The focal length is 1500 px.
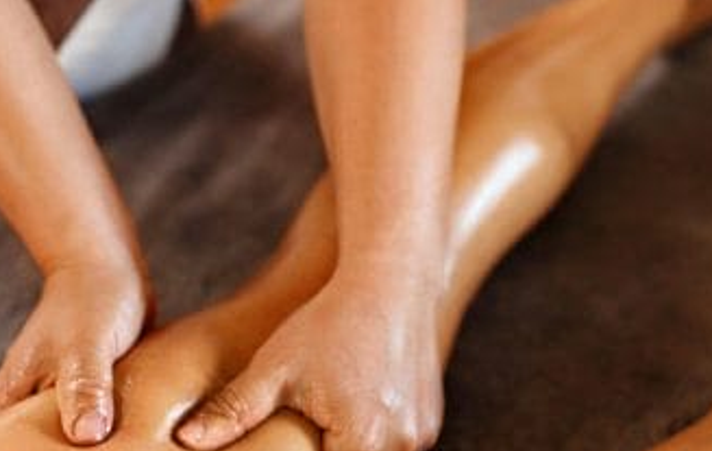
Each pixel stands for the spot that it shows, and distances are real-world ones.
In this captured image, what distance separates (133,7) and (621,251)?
0.44m

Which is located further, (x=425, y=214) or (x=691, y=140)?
(x=691, y=140)

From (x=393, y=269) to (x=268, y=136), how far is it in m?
0.37

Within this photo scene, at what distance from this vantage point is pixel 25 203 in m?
0.98

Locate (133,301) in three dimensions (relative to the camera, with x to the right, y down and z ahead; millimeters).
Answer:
(-137, 48, 940)

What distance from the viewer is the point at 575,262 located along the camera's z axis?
1.14 meters

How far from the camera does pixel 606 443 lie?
39.0 inches

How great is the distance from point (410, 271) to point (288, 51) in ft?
1.56

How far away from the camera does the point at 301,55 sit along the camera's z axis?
136 cm

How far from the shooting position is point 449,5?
1038 millimetres

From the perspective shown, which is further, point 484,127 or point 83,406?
point 484,127

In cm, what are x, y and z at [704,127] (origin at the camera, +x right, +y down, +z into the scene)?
(30, -8, 129)

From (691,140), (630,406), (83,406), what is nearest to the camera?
(83,406)

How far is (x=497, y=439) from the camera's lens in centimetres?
99

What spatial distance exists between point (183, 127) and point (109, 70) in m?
0.08

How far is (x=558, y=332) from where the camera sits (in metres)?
1.08

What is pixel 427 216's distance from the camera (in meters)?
0.97

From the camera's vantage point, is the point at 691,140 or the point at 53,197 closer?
the point at 53,197

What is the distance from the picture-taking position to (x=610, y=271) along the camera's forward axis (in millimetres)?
1132

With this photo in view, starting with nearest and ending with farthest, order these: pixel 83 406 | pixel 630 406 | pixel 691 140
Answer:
pixel 83 406 → pixel 630 406 → pixel 691 140

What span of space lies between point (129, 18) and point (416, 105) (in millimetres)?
356

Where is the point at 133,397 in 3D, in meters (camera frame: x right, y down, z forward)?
(-0.13, 0.10, 0.86)

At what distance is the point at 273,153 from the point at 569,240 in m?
0.26
